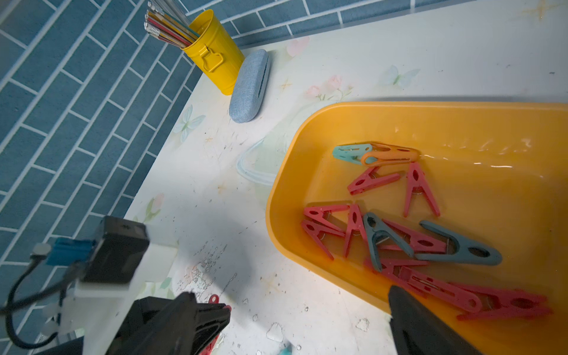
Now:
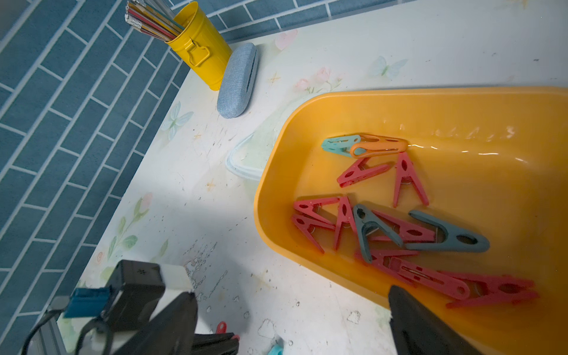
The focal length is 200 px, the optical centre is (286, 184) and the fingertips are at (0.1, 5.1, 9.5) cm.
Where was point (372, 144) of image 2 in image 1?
[384, 153]
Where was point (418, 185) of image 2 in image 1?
[430, 196]
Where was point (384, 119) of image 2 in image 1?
[395, 129]
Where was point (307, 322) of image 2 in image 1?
[316, 327]
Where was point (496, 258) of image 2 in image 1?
[508, 272]
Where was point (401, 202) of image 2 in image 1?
[412, 212]
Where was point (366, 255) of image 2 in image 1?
[376, 263]
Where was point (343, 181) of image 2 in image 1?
[354, 189]
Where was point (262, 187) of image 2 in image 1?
[274, 192]
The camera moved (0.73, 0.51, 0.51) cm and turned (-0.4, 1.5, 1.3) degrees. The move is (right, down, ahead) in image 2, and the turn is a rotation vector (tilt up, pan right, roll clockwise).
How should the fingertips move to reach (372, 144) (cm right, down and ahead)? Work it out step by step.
Match in image 1: (384, 153)
Lens distortion: small
Without the rotation = (384, 153) rotated by (0.4, -1.5, -1.3) degrees = (377, 150)
Parallax in y = 150 − 144 = 6 px, too small to triangulate
Depth by eye ≈ 22.1 cm
Right of the camera ≈ 9.6 cm
Down from the camera ≈ -4.1 cm
From the fingertips = (right, down, depth) − fingertips = (9.6, -4.1, 22.1) − (0.1, 5.1, 9.5) = (9.5, -9.2, 12.6) cm
Is that point where the fingertips would close? no
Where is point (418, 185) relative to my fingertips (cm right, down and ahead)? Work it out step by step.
Match in image 1: (430, 196)
Lens distortion: small
Without the rotation = (430, 196) rotated by (0.4, -1.5, -1.3) degrees = (422, 191)
Parallax in y = 191 − 185 = 6 px, too small to triangulate
Depth by eye ≈ 19.9 cm
Right of the camera = (x − centre x) × depth / focal length = (418 − 286) × 19.9 / 200 = 13.1 cm
Down from the camera = (y − centre y) × depth / focal length = (185 − 184) × 19.9 / 200 = 0.1 cm
From the fingertips = (right, down, depth) − fingertips = (13.1, 0.1, 19.9) − (0.1, 5.1, 9.5) = (13.0, -5.0, 10.4) cm
Is that point where the fingertips would close? no
